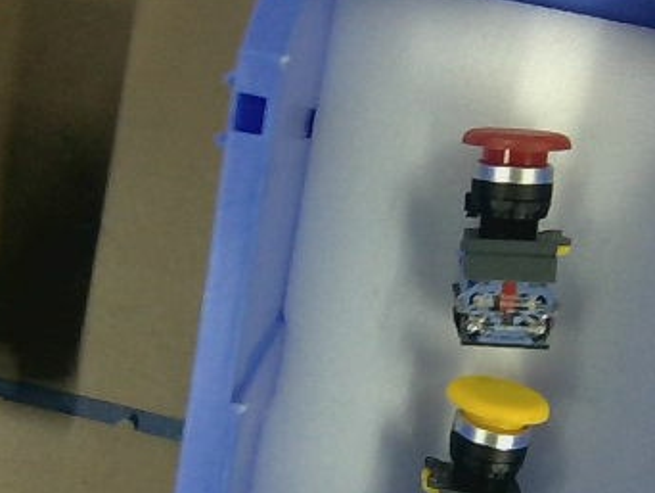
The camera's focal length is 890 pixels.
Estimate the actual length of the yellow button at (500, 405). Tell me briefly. End to end, the yellow button at (500, 405) spans about 39 mm.
